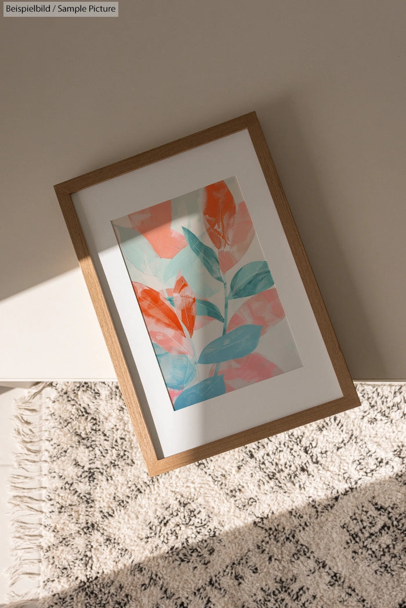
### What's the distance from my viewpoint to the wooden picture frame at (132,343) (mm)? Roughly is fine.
865mm

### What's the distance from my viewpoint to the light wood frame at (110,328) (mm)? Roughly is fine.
862mm

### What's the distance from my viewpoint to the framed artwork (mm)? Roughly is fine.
859mm

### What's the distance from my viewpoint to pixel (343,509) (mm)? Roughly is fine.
1111mm

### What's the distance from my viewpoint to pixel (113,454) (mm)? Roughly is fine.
1183mm

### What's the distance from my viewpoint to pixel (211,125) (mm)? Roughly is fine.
886mm

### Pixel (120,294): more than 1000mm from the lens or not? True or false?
false

